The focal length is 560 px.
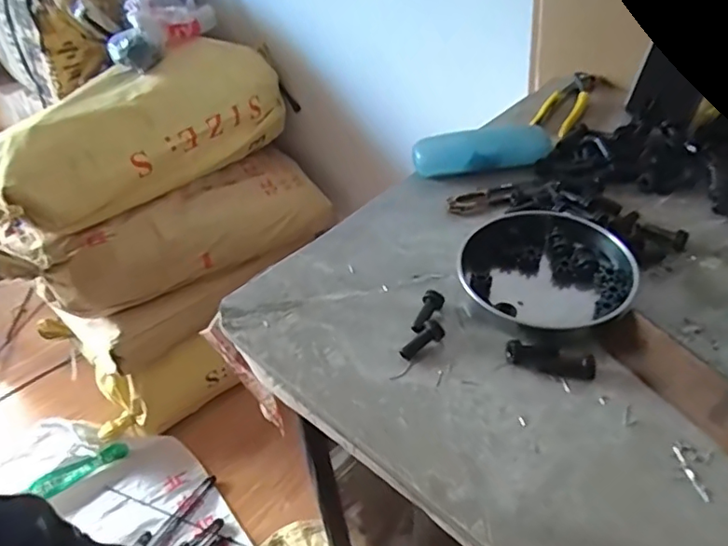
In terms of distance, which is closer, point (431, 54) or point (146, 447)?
point (146, 447)

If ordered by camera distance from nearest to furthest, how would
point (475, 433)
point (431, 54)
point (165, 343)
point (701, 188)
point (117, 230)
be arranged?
point (475, 433) < point (701, 188) < point (117, 230) < point (165, 343) < point (431, 54)

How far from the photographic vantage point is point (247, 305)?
1.610ft

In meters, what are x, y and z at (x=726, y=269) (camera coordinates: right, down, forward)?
(0.321, -0.003, 0.495)

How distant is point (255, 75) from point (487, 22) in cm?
64.8

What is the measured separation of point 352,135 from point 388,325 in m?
1.156

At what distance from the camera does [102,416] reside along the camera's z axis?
1.365m

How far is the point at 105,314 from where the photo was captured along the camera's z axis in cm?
114.7

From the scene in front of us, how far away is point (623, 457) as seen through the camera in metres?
0.365

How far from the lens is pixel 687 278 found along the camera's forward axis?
19.23 inches

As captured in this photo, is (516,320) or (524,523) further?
(516,320)

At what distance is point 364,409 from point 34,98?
5.398 ft

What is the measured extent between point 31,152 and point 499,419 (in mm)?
886

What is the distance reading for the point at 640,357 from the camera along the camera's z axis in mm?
414

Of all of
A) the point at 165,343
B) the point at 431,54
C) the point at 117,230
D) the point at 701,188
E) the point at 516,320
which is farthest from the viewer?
the point at 431,54

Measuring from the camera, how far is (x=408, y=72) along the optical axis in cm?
150.4

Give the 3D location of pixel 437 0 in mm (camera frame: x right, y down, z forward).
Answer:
(191, -707, 1446)

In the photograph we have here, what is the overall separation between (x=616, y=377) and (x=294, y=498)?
92.1 centimetres

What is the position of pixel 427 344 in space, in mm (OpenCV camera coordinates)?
(50, 56, 441)

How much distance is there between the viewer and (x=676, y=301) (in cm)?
46.8

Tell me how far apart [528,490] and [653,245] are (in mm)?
279

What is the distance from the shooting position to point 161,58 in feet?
4.041
